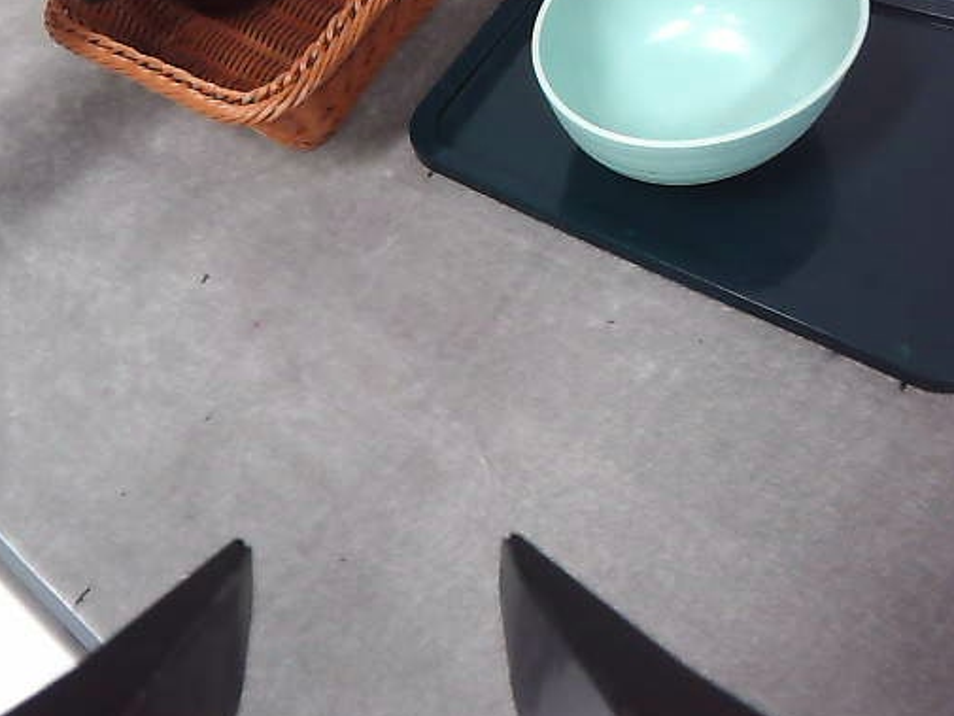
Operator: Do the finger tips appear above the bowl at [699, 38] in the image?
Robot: no
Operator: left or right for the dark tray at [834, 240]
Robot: right
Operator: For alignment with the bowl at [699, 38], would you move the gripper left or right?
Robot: right
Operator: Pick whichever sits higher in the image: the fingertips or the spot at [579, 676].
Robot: the fingertips
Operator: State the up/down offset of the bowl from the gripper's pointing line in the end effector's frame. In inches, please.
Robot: up by 2.7
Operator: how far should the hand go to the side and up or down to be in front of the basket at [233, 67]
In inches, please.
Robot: left by 3.0, up by 2.1
